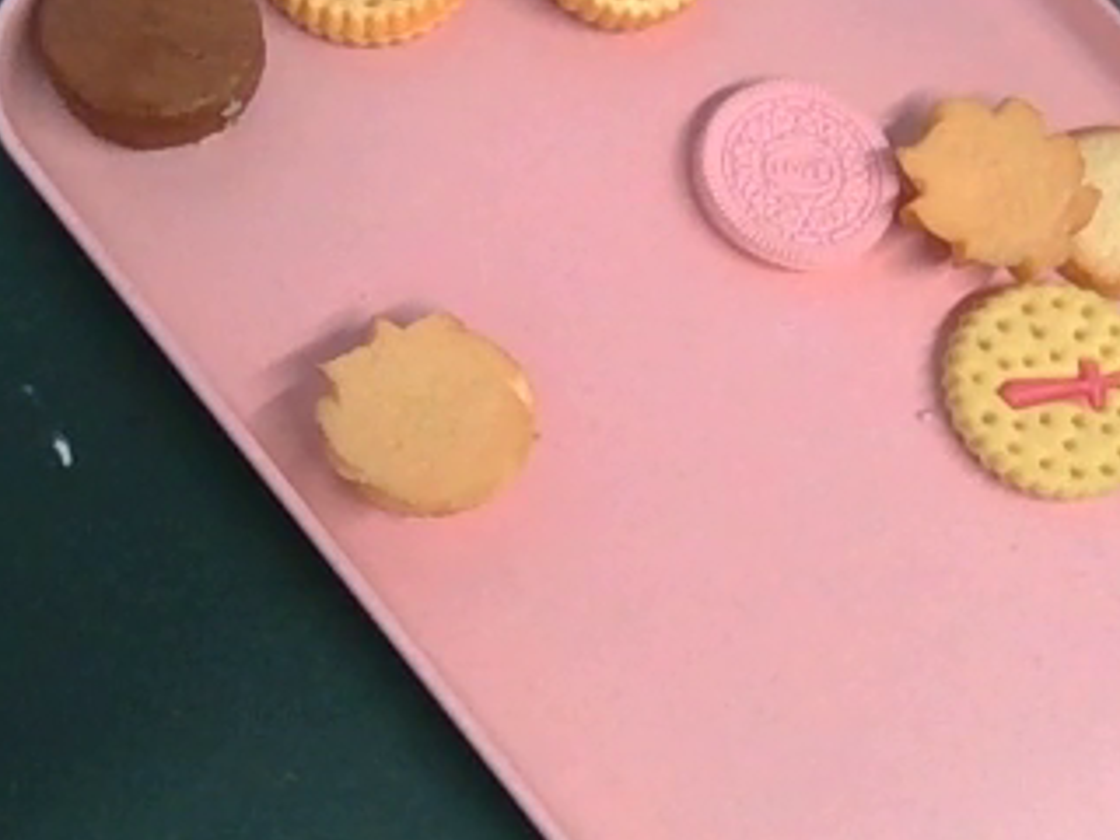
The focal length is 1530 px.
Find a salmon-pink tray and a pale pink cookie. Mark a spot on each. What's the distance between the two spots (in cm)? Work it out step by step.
Salmon-pink tray: pixel (960, 754), depth ≈ 29.8 cm
Pale pink cookie: pixel (796, 183), depth ≈ 32.5 cm
Offset in the image plane ≈ 12.0 cm
Depth offset = 32.5 − 29.8 = 2.7 cm
Total distance = √(offset in the image plane² + depth offset²) = √(12.0² + 2.7²) = 12.3 cm
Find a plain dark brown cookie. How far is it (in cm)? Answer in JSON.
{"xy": [148, 26], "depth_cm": 30.1}
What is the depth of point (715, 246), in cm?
32.3
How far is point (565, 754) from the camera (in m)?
0.287
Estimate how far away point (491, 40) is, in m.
0.329
